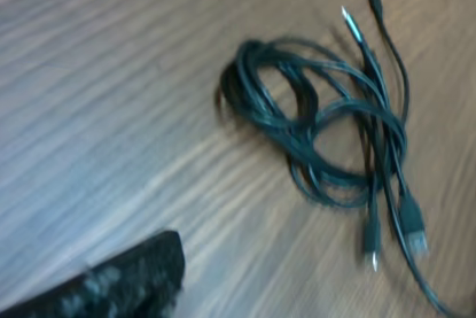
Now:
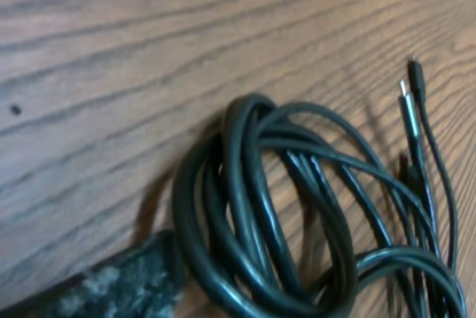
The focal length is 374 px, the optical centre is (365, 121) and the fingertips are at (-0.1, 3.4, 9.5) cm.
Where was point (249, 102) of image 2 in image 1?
[247, 46]
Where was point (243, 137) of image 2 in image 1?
[244, 60]
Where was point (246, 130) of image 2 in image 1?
[245, 57]
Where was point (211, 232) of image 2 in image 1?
[243, 99]
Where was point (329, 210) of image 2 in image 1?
[306, 89]
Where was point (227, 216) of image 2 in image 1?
[248, 92]
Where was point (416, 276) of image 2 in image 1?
[373, 120]
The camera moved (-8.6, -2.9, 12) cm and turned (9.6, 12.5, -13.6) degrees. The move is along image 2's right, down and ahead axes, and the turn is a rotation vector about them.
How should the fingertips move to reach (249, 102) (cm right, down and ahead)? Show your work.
Same point in image 1: (247, 46)
Lens distortion: small
Without the rotation = (247, 46) rotated by (-9.6, -12.5, 13.6) degrees = (170, 68)
Disparity in x = 170 - 249 = -79 px
Pixels from centre = 170 - 365 = -195 px
Depth = (focal length * move right - pixels from centre * move ahead) / disparity = (374 * (-8.6) - (-195) * 12) / (-79) = (-3216.4 - (-2340)) / (-79) = -876.4 / (-79) = 11.1 cm
Right of the camera = (x - centre x) * depth / focal length = (249 - 365) * 11.1 / 374 = -3.4 cm
Down from the camera = (y - centre y) * depth / focal length = (102 - 121) * 11.1 / 374 = -0.6 cm
From the fingertips = (right, down, depth) - fingertips = (-3.4, -0.6, 11.1) - (-0.1, 3.4, 9.5) = (-3.3, -4.0, 1.6) cm
Would the fingertips close on that exact spot? no
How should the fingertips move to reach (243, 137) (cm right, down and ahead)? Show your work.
Same point in image 1: (244, 60)
Lens distortion: small
Without the rotation = (244, 60) rotated by (-9.6, -12.5, 13.6) degrees = (162, 81)
Disparity in x = 162 - 243 = -81 px
Pixels from centre = 162 - 365 = -203 px
Depth = (focal length * move right - pixels from centre * move ahead) / disparity = (374 * (-8.6) - (-203) * 12) / (-81) = (-3216.4 - (-2436)) / (-81) = -780.4 / (-81) = 9.6 cm
Right of the camera = (x - centre x) * depth / focal length = (243 - 365) * 9.6 / 374 = -3.1 cm
Down from the camera = (y - centre y) * depth / focal length = (137 - 121) * 9.6 / 374 = 0.4 cm
From the fingertips = (right, down, depth) - fingertips = (-3.1, 0.4, 9.6) - (-0.1, 3.4, 9.5) = (-3.0, -3.0, 0.1) cm
Would the fingertips close on that exact spot? no
